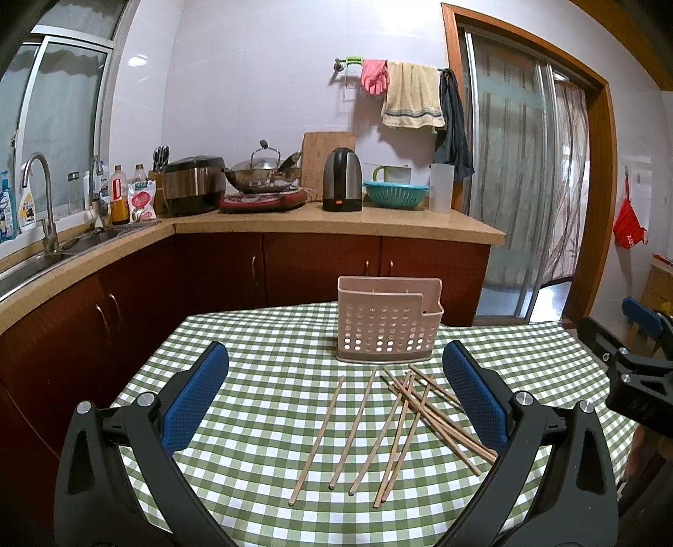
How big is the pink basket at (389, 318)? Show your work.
Actual span ~ 15.7 cm
Edges: (389, 362), (391, 277)
Apparent span = sqrt((391 - 389)**2 + (362 - 277)**2) = 85 px
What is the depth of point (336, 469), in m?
0.250
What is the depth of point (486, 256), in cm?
75.0
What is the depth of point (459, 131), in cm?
100.0
